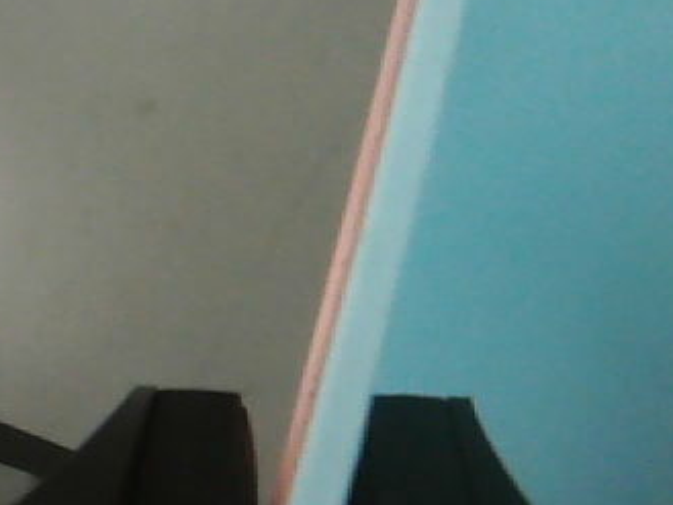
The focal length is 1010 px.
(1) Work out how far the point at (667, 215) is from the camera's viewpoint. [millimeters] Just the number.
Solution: 195
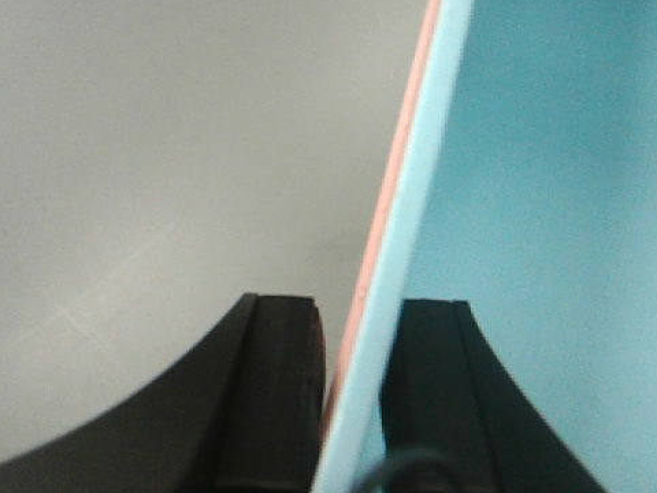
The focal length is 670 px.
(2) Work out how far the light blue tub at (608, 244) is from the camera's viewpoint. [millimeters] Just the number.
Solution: 185
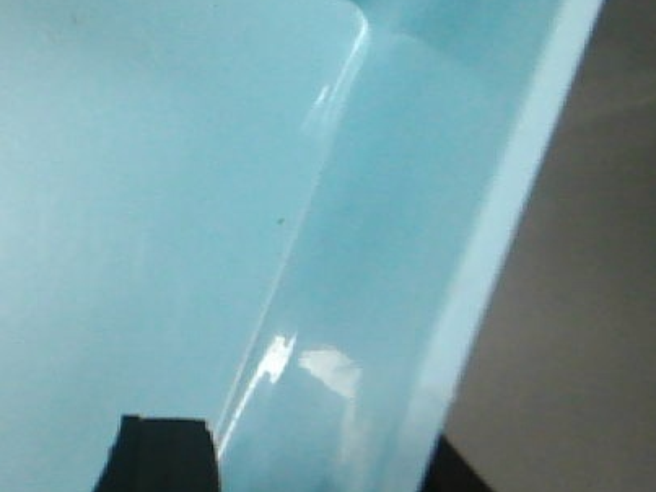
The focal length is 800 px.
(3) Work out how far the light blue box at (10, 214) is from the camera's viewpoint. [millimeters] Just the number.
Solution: 168
